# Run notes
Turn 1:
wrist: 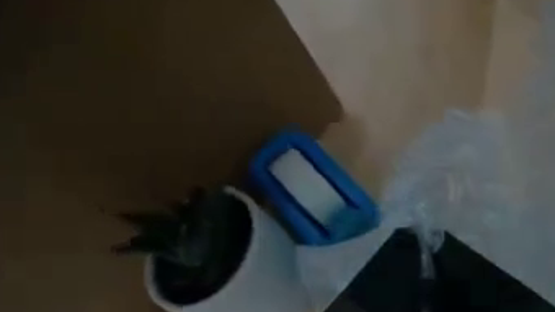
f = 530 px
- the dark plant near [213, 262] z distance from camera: 28.6 cm
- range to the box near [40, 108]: 27.7 cm
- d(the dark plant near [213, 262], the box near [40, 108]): 11.2 cm
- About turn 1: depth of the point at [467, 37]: 38.8 cm
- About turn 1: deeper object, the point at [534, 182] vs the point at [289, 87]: the point at [289, 87]
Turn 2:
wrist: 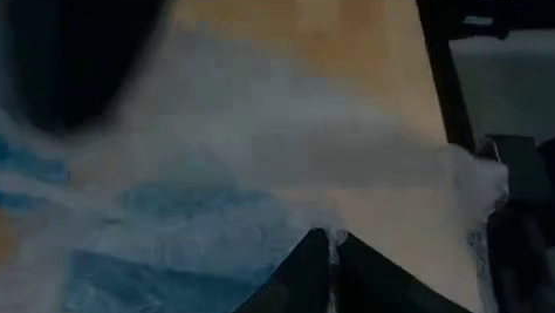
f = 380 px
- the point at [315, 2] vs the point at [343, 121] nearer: the point at [343, 121]
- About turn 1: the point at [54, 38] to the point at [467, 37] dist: 27.8 cm
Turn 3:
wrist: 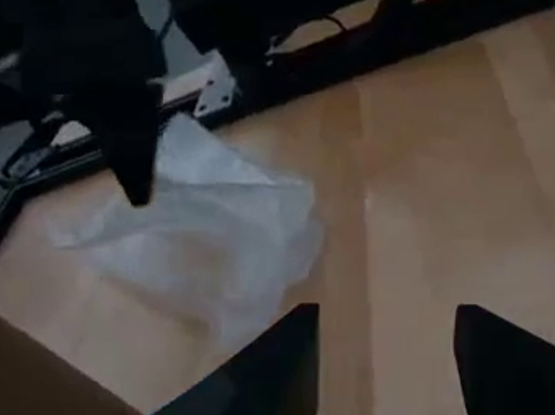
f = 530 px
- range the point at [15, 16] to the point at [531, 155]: 33.8 cm
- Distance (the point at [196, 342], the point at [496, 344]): 35.2 cm
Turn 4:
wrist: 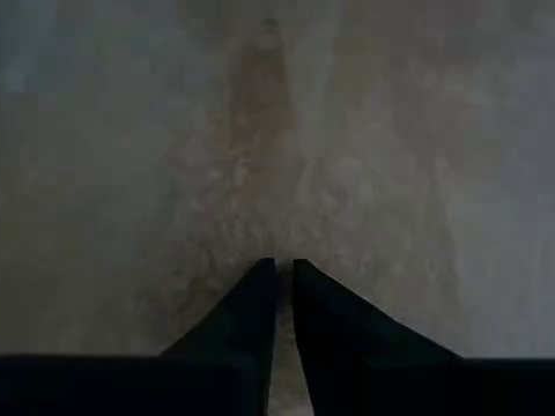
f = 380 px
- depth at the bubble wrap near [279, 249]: 11.1 cm
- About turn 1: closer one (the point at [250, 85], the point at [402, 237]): the point at [402, 237]
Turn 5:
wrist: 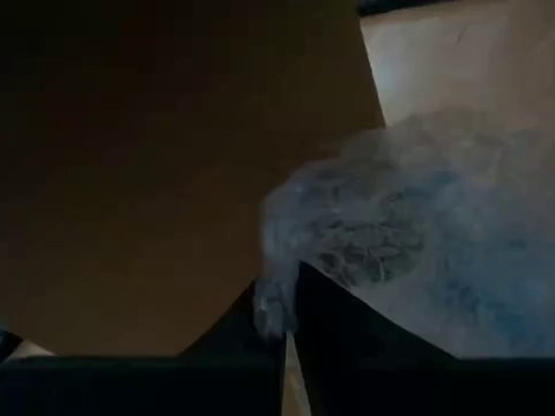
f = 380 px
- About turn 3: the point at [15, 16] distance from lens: 29.6 cm
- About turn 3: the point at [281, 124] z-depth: 57.5 cm
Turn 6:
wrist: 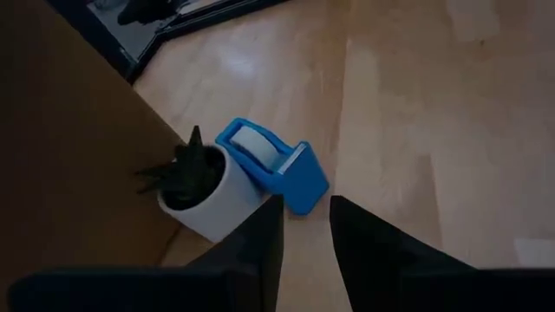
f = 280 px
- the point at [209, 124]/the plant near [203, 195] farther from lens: the point at [209, 124]
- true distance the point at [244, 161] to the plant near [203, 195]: 5.1 cm
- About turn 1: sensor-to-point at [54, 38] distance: 26.7 cm
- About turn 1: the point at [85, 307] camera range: 34.8 cm
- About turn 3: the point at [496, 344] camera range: 8.0 cm
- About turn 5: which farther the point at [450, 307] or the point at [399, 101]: the point at [399, 101]
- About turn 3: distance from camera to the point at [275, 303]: 39.7 cm
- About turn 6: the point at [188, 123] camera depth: 44.4 cm
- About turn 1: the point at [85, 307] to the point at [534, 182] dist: 28.5 cm
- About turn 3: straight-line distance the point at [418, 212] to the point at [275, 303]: 12.8 cm
